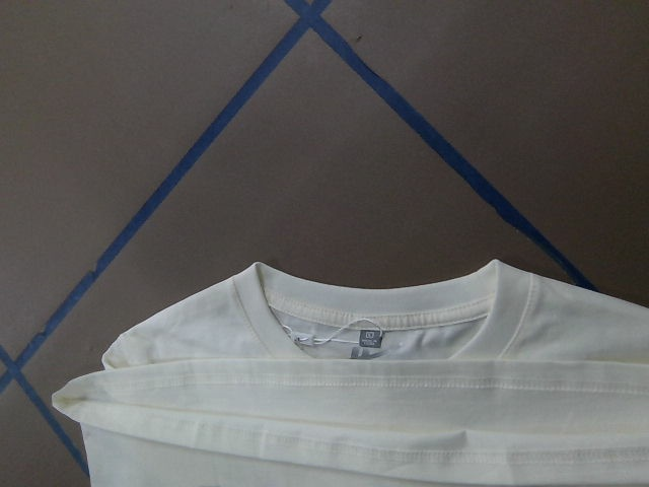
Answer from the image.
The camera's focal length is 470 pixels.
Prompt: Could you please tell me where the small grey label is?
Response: The small grey label is inside the neck of the shirt, at the back of the collar.

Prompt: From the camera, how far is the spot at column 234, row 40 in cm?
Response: The camera sees the spot at column 234, row 40 at a depth of 34.3 cm.

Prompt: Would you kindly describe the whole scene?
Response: A pale cream shirt lies on a brown surface, with its lower part folded up so that the hem sits just below the neckline. Strips of blue tape cross the surface in diagonal lines. The shirt is in the lower part of the view and runs past the edge of the photo.

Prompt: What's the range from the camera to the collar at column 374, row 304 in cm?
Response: The collar at column 374, row 304 has a depth from the camera of 31.6 cm.

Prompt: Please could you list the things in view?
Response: There is a pale cream shirt with grey labels and a thin white string at its neck, and strips of blue tape on a brown surface.

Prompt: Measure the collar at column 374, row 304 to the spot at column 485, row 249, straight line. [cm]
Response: The real-world distance between the collar at column 374, row 304 and the spot at column 485, row 249 is approximately 8.1 cm.

